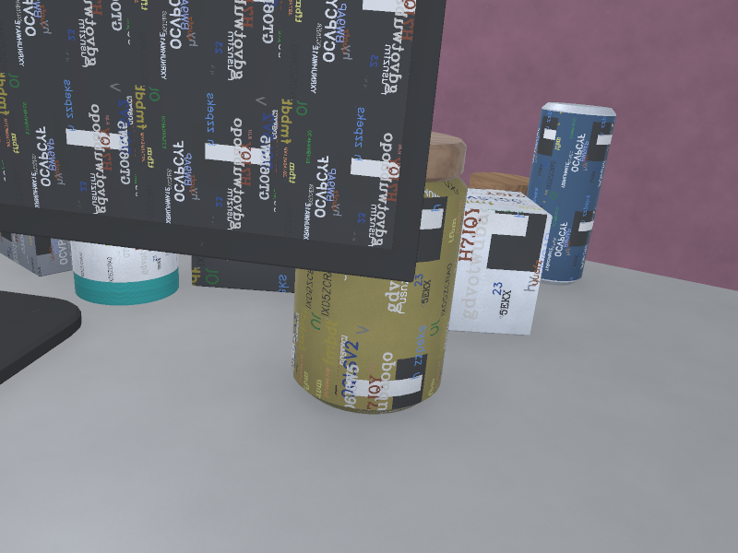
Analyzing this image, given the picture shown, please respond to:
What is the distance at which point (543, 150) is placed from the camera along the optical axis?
1.439ft

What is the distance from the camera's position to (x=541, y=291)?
1.462ft

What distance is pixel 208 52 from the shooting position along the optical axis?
19.7 centimetres

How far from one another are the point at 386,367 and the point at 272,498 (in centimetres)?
7.2

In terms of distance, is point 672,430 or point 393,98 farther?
point 672,430

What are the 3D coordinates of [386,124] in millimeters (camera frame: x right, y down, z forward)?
(6, -50, 197)

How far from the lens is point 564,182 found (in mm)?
433

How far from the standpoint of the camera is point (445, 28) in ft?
2.912

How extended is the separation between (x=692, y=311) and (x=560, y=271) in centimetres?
9.6

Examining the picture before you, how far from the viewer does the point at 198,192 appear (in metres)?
0.213

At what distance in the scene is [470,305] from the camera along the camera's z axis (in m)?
0.358

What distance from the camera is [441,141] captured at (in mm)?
246

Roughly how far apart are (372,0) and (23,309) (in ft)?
0.831

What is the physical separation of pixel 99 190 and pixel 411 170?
11.5cm

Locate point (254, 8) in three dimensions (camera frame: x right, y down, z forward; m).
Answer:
(-0.037, -0.086, 0.191)

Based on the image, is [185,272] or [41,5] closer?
[41,5]

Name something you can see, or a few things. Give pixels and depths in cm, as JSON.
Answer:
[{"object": "can", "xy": [569, 182], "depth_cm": 43.2}]

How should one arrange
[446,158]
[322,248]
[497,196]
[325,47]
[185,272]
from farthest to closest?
[185,272] → [497,196] → [446,158] → [322,248] → [325,47]
